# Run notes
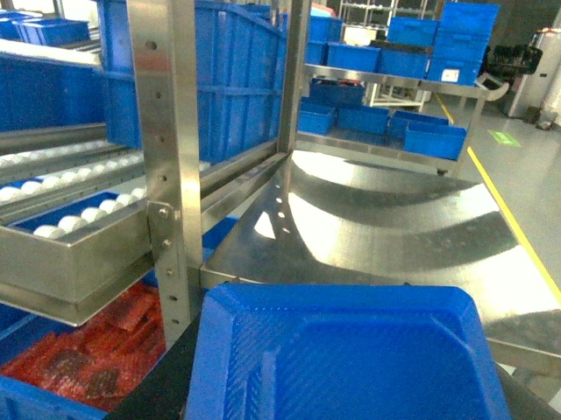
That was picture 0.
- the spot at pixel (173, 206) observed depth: 46.2 centimeters.
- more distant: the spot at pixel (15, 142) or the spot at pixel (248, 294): The spot at pixel (15, 142).
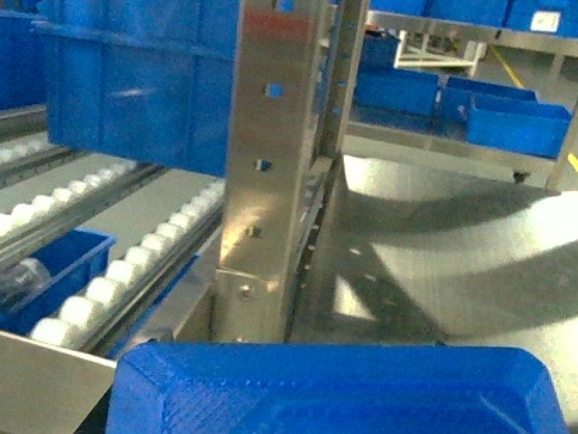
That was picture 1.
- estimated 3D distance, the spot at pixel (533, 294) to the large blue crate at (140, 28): 59.4 centimeters.
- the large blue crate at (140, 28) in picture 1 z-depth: 74.9 centimeters.
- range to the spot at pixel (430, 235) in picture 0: 70.0 centimeters.
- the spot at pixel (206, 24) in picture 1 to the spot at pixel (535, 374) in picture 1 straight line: 72.1 centimeters.
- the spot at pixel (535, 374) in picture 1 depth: 7.0 centimeters.
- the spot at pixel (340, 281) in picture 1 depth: 65.1 centimeters.
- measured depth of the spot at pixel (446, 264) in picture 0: 61.3 centimeters.
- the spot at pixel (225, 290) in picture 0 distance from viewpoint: 8.7 centimeters.
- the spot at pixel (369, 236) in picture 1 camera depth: 76.6 centimeters.
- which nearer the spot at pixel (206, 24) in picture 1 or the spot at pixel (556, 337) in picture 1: The spot at pixel (556, 337) in picture 1.
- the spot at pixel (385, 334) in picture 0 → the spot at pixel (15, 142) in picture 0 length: 92.7 centimeters.
